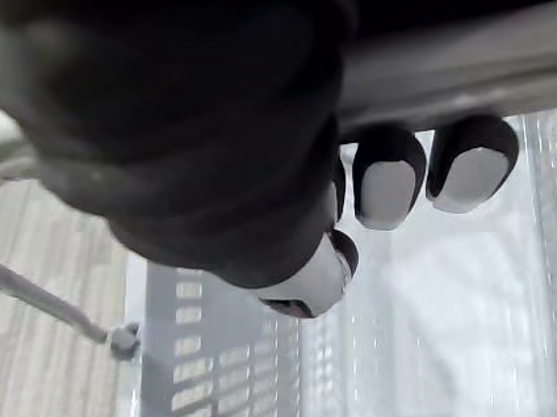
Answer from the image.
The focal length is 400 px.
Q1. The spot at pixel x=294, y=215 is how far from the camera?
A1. 7.3 cm

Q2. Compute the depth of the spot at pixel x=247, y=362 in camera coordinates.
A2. 31.2 cm

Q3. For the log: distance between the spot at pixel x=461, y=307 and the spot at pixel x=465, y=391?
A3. 7.4 cm

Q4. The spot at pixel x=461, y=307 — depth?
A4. 35.4 cm

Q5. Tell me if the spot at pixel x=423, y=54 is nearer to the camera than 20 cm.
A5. yep

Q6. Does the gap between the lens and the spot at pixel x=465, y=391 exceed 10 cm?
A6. yep

